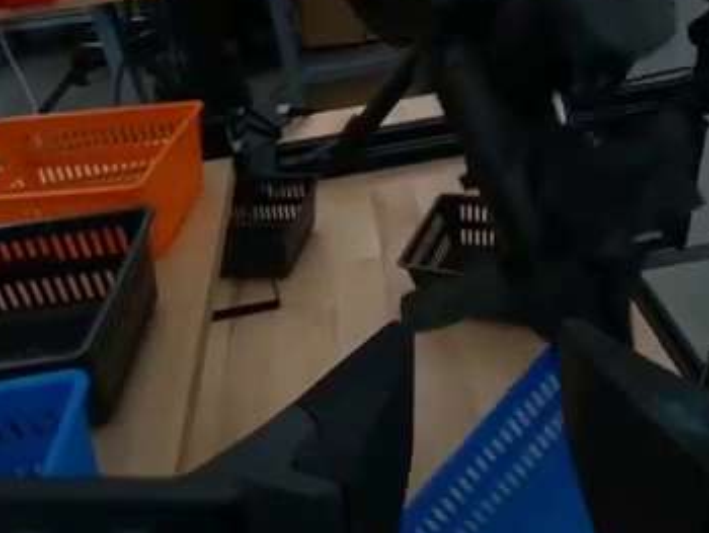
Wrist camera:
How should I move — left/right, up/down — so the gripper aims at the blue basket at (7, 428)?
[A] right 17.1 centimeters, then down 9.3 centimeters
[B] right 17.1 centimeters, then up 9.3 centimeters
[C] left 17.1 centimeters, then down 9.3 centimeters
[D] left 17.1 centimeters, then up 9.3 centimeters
[C]
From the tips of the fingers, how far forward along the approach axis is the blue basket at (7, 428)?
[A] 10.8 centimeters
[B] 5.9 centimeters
[A]
